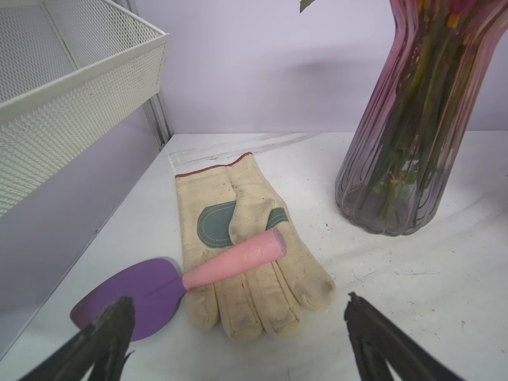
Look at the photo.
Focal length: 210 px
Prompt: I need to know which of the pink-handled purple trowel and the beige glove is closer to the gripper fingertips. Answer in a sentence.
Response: The pink-handled purple trowel, it's closer.

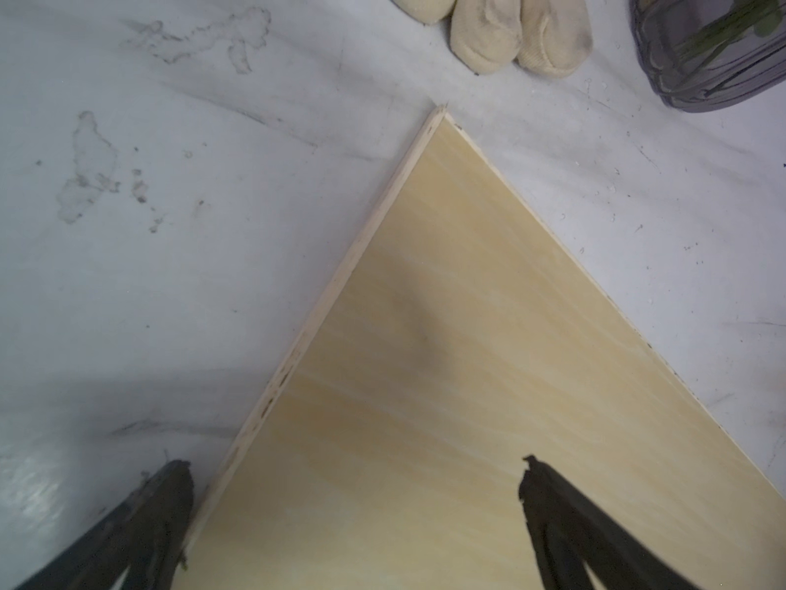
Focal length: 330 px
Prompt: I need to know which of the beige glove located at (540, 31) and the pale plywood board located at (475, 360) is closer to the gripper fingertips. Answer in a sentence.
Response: The pale plywood board, it's closer.

